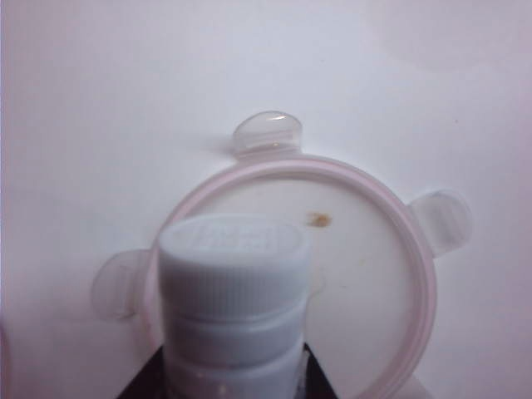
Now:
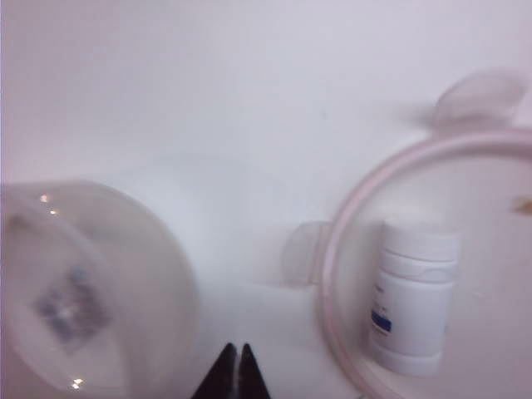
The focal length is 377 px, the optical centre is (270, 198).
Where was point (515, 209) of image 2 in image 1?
[309, 223]
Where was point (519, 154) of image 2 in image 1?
[306, 178]
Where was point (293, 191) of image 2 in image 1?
[109, 221]
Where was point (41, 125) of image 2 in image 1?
out of view
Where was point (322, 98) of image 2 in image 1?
[131, 128]
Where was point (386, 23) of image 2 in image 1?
[185, 61]
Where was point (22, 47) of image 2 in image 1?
out of view
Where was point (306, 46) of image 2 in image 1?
[110, 78]
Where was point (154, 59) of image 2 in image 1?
out of view
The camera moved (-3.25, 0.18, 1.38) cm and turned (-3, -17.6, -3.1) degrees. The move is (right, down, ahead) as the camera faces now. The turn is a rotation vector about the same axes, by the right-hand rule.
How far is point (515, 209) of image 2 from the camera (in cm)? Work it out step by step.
In image 1: (309, 223)
Lens distortion: small
With the camera's turn undone = (309, 223) rotated by (3, 17.6, 3.1) degrees = (433, 210)
Parallax in x = 433 - 515 = -82 px
Pixels from centre = 433 - 270 = 163 px
Depth = (focal length * move right - pixels from centre * move ahead) / parallax = (377 * (-3.25) - 163 * 1.38) / (-82) = (-1225.25 - 224.94) / (-82) = -1450.19 / (-82) = 17.7 cm
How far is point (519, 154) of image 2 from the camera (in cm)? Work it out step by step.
In image 1: (306, 178)
Lens distortion: small
With the camera's turn undone = (306, 178) rotated by (3, 17.6, 3.1) degrees = (433, 161)
Parallax in x = 433 - 519 = -86 px
Pixels from centre = 433 - 270 = 163 px
Depth = (focal length * move right - pixels from centre * move ahead) / parallax = (377 * (-3.25) - 163 * 1.38) / (-86) = (-1225.25 - 224.94) / (-86) = -1450.19 / (-86) = 16.9 cm
